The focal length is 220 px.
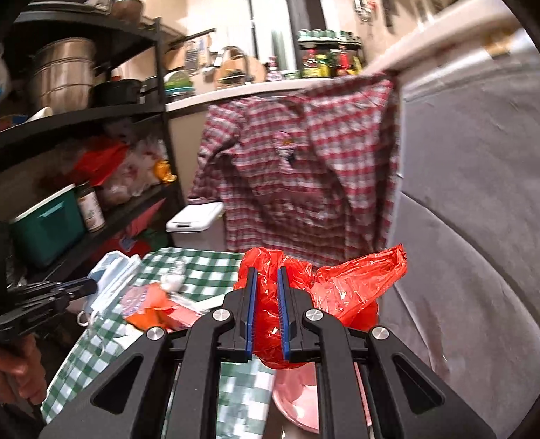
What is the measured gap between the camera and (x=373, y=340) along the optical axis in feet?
0.20

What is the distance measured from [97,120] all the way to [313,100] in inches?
26.99

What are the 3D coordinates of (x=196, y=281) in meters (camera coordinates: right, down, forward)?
(-0.191, 0.163, 0.526)

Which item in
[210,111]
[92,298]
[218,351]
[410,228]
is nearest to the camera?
[218,351]

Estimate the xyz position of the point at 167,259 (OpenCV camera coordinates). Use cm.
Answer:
(-32.4, 12.6, 62.2)

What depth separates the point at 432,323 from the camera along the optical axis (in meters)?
0.23

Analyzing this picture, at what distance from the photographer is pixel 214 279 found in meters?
0.53

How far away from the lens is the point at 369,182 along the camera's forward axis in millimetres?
462

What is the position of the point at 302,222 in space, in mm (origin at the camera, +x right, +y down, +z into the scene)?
(116, 10, 775)

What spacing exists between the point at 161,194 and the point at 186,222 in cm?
18.3

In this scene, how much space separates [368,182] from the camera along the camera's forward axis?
46.2cm

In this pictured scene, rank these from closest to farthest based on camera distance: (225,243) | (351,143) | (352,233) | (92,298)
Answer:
(92,298)
(351,143)
(352,233)
(225,243)

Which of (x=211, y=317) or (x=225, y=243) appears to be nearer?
(x=211, y=317)

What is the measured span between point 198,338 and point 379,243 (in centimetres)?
56.7

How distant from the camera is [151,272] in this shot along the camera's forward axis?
564mm

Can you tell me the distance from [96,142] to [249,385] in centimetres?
88.4

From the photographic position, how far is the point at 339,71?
99.0 centimetres

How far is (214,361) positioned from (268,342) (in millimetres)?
50

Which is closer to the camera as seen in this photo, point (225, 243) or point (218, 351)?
point (218, 351)

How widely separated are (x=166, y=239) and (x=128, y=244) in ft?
1.04

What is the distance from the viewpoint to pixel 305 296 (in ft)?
0.30

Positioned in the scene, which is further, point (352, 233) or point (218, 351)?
point (352, 233)

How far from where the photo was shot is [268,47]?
117.4cm
